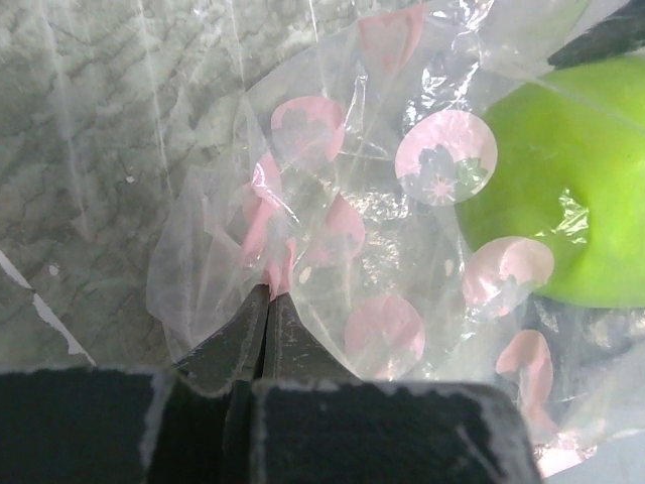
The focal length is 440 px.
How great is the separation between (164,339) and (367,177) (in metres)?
0.114

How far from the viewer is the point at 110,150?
0.133 m

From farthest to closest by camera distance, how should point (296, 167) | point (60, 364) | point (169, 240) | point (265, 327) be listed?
point (296, 167), point (169, 240), point (60, 364), point (265, 327)

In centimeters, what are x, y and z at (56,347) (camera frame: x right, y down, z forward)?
(-8.1, 3.2, 12.6)

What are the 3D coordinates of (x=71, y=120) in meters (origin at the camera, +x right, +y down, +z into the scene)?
(-0.075, -0.036, 0.125)

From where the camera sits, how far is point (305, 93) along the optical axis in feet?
0.600

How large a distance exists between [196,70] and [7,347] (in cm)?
10.7

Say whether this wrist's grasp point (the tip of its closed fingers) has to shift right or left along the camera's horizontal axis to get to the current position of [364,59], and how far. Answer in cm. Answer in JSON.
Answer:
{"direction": "right", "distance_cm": 3.6}

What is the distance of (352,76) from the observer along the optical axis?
197 mm

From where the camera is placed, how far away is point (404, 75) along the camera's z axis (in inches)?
8.34

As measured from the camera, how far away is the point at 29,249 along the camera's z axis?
11.9cm

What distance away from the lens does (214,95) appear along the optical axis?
6.10 inches

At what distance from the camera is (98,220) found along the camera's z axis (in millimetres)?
131

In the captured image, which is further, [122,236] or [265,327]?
[122,236]

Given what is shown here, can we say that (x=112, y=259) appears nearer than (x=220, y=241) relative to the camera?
Yes

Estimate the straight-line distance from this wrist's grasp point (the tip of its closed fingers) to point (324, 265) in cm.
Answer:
4.7

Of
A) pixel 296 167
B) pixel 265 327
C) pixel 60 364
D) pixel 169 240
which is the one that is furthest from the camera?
pixel 296 167

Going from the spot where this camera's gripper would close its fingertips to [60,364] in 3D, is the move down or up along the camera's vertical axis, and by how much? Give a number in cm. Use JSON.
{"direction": "down", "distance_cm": 1.9}

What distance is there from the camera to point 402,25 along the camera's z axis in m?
0.210

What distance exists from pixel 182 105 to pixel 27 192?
0.187ft

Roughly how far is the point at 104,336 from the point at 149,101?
3.07 inches

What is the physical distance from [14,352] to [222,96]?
0.351ft

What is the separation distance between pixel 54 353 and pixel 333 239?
115 mm

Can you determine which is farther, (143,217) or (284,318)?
(143,217)

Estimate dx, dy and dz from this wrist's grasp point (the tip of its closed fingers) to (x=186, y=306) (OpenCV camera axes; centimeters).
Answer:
(-3.2, 0.5, 0.4)

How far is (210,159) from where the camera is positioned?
6.12 inches

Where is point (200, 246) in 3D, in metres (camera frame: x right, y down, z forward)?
(-0.044, 0.002, 0.155)
